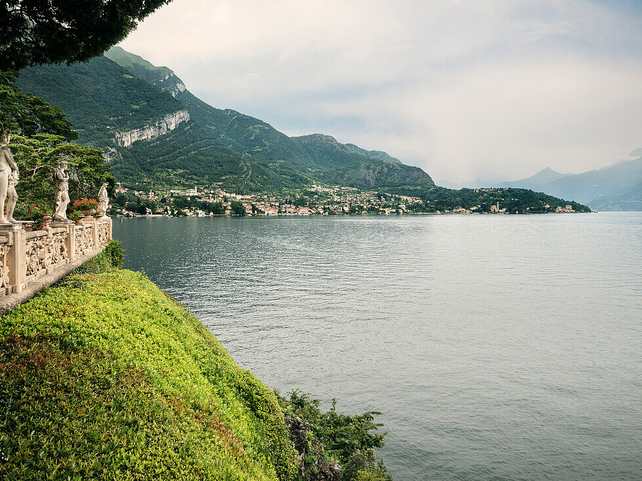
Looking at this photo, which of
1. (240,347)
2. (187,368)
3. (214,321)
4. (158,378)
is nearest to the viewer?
(158,378)

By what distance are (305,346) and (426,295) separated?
49.2 feet

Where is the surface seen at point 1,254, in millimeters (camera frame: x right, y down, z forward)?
(-5956, 266, 7033)

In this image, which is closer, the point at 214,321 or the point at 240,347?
the point at 240,347

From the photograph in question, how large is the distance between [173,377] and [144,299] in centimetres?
517

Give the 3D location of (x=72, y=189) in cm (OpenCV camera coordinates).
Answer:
(-2068, -421, 3133)

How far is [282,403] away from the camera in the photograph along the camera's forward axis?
12.9 metres

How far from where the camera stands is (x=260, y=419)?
9.55m

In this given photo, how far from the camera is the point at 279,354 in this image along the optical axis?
63.6 ft

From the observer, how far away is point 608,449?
1250cm

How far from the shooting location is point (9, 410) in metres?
4.74

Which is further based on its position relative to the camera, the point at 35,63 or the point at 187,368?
the point at 35,63

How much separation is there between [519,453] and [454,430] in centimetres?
211

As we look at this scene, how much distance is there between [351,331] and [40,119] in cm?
2675

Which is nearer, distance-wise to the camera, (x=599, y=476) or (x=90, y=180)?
(x=599, y=476)

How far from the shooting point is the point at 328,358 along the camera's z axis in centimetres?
1904

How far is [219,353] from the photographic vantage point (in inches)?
511

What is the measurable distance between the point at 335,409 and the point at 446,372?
6481 mm

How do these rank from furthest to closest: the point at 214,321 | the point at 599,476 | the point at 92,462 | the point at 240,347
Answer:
the point at 214,321
the point at 240,347
the point at 599,476
the point at 92,462

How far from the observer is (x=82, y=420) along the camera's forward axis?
198 inches

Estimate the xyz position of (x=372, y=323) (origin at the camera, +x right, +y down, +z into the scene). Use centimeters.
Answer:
(338, 548, 2466)

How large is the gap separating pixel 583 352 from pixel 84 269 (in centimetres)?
2420

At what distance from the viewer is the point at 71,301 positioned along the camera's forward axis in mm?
8357
